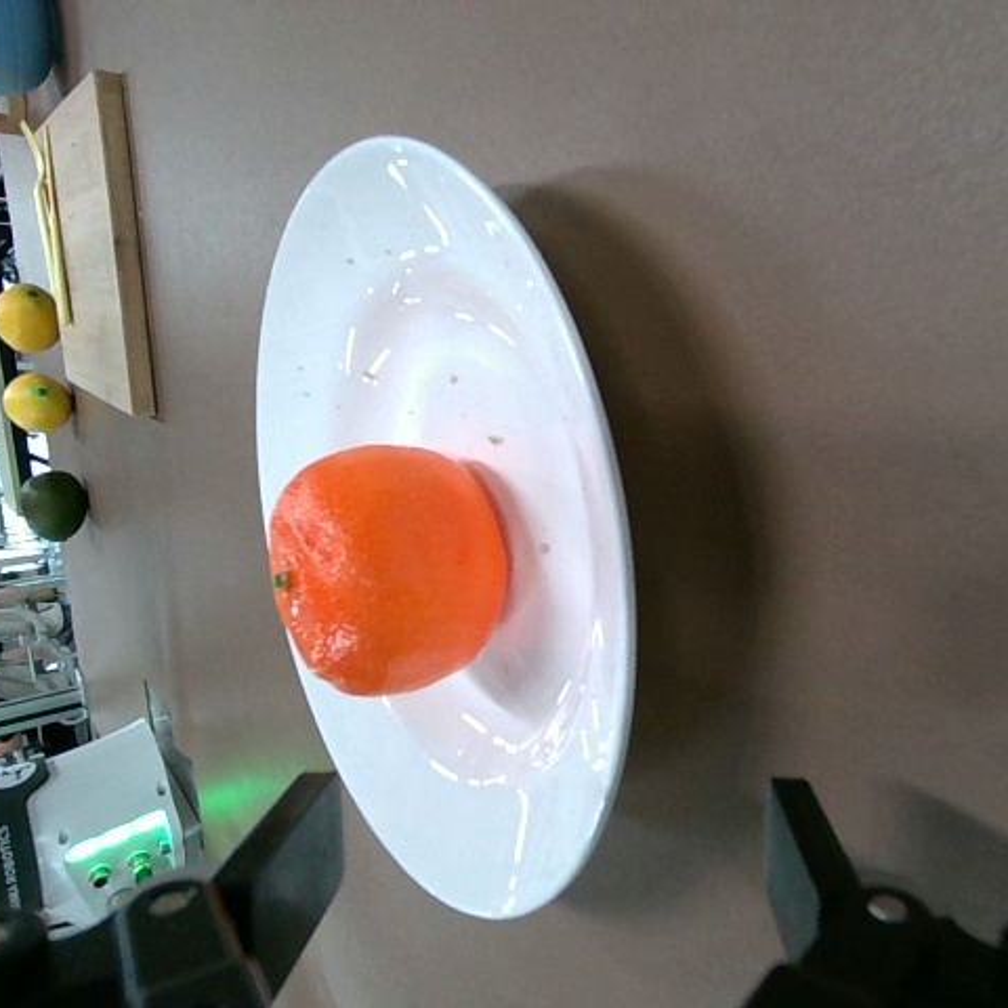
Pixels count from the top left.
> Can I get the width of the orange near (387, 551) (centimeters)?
It measures about 6.6 cm.
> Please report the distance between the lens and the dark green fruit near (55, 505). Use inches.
Depth: 37.2 in.
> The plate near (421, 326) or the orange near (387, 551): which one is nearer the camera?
The orange, it seems.
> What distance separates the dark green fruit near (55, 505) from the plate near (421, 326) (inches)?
They're about 35.6 in apart.
